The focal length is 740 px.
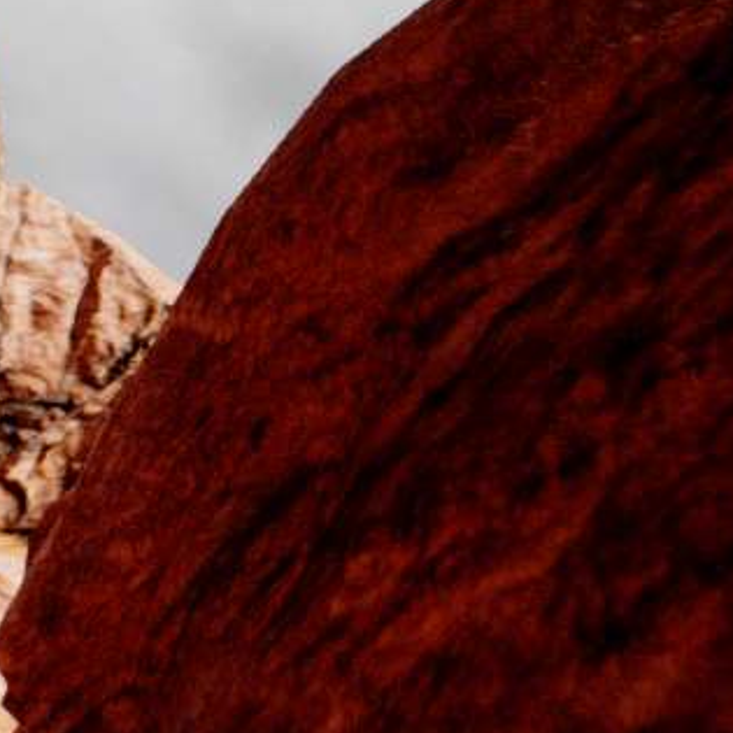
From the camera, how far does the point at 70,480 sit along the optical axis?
26.7 m

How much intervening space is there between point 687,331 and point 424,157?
1349 mm

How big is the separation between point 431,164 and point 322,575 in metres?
1.64

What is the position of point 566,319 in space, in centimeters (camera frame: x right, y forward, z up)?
(66, 238, 15)

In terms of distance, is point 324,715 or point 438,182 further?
point 438,182

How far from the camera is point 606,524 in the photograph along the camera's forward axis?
1.96 meters

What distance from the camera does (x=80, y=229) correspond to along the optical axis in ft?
140

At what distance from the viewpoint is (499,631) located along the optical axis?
2.06 m

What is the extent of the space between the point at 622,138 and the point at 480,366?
3.45 ft

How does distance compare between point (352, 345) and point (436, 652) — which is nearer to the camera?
point (436, 652)

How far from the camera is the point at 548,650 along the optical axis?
6.34ft

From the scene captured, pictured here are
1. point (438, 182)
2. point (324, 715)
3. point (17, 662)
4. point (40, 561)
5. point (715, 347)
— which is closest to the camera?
point (715, 347)

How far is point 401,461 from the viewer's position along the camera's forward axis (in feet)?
8.62

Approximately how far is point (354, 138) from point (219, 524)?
69.1 inches

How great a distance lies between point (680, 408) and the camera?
1971mm

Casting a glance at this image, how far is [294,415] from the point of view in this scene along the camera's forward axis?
3.15 metres

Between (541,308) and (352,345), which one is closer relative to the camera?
(541,308)

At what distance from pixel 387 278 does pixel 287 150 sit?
89 cm

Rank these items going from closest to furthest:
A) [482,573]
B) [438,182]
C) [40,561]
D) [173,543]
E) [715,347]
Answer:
[715,347]
[482,573]
[438,182]
[173,543]
[40,561]

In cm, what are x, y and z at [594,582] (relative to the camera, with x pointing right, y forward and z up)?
(61, 192, -57)

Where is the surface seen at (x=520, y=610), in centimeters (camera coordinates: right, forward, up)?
(43, 204, -68)

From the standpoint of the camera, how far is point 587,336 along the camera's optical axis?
229 centimetres

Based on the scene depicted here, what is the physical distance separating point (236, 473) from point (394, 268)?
1.17m
